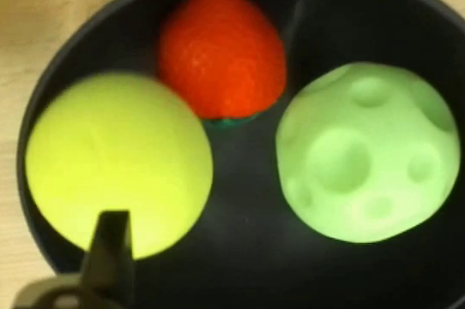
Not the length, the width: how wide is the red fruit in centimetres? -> approx. 4.5cm
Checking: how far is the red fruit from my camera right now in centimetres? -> approx. 20.3cm
